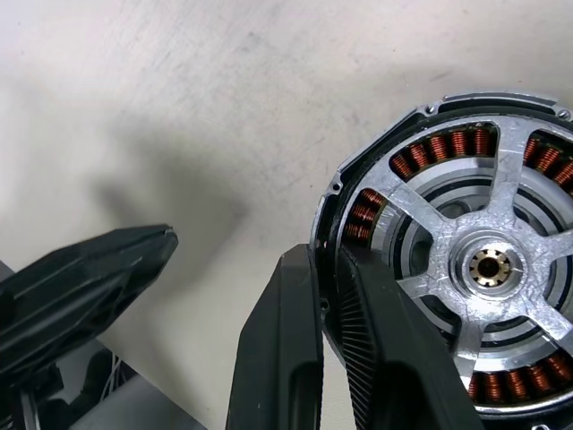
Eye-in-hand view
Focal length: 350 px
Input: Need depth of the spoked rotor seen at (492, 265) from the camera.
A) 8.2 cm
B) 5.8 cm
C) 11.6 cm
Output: A) 8.2 cm
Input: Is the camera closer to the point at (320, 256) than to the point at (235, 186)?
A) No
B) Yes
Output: B) Yes
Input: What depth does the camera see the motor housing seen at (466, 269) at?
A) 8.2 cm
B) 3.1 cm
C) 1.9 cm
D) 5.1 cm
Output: A) 8.2 cm
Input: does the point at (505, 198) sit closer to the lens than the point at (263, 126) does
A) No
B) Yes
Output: B) Yes
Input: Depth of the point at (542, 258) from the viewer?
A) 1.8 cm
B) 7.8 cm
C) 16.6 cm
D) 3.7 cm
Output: B) 7.8 cm
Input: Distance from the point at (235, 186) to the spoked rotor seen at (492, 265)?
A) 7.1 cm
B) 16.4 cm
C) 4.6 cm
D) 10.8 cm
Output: D) 10.8 cm
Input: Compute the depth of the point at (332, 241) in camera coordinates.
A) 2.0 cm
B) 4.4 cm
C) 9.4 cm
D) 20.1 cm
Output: C) 9.4 cm
